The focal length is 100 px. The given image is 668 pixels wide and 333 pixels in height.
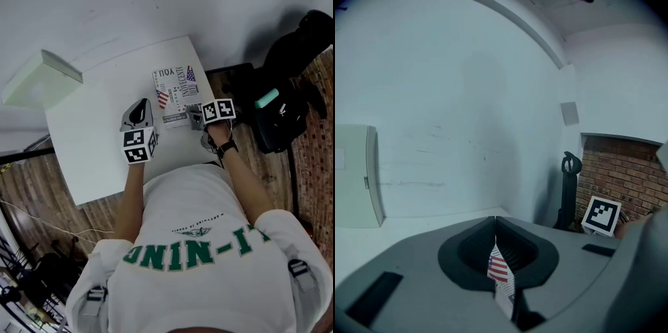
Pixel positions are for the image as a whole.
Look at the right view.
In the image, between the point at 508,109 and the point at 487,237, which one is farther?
the point at 508,109

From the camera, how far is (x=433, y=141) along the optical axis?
288 mm

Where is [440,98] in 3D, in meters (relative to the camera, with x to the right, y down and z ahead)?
(-0.213, -0.244, 0.271)

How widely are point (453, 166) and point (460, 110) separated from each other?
0.215 metres

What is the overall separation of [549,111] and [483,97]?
0.557 m

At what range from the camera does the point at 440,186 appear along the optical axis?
1.064 ft

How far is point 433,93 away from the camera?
252mm

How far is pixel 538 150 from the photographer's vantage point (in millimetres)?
646

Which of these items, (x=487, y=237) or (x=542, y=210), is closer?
(x=487, y=237)

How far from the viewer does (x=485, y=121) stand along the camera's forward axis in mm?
390

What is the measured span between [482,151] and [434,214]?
0.328 m

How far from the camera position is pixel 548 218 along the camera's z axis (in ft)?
3.275

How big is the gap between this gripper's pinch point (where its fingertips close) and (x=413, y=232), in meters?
0.338

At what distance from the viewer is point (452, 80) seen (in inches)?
10.94

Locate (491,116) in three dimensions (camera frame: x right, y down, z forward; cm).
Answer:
(-4.2, -22.2, 40.3)

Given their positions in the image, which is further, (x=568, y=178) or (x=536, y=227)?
(x=568, y=178)

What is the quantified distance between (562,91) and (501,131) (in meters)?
0.835

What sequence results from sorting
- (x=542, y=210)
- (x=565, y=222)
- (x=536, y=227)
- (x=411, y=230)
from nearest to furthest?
(x=536, y=227), (x=411, y=230), (x=565, y=222), (x=542, y=210)

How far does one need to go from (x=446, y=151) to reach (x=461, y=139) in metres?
0.068

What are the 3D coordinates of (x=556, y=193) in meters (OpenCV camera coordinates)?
(0.583, 0.288, 0.972)

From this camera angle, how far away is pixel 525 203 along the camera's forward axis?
25.84 inches

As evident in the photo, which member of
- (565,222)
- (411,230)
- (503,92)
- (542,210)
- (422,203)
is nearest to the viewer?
(411,230)

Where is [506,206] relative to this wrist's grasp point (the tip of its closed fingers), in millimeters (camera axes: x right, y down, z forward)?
(30, 179, 438)

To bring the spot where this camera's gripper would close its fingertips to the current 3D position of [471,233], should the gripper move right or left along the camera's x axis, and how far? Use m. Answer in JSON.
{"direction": "left", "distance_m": 0.023}

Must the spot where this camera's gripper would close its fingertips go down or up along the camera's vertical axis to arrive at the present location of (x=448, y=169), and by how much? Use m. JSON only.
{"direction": "up", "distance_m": 0.040}

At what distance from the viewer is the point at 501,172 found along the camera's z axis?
1.590 feet

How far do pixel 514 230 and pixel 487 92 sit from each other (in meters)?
0.485
